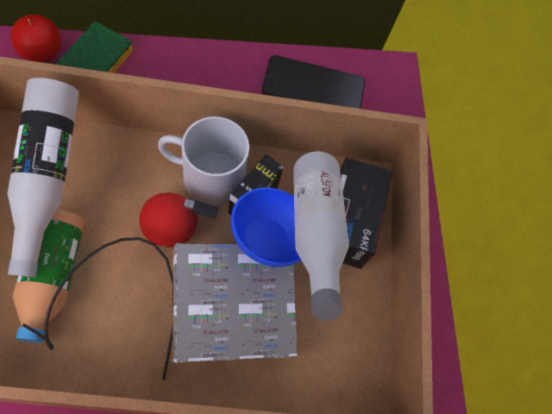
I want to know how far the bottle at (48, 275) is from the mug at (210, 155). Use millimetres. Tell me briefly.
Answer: Around 278 millimetres, point to point.
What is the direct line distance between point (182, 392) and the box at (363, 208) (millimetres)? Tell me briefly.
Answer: About 329 millimetres, straight-line.
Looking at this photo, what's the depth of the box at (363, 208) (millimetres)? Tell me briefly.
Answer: Its depth is about 749 millimetres.
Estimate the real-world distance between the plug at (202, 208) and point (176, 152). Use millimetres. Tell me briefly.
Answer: Close to 140 millimetres.
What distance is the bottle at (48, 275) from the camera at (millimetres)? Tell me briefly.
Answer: Approximately 679 millimetres.
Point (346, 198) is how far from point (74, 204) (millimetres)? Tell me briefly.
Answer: Roughly 370 millimetres in a straight line.
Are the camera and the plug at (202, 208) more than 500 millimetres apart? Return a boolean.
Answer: True
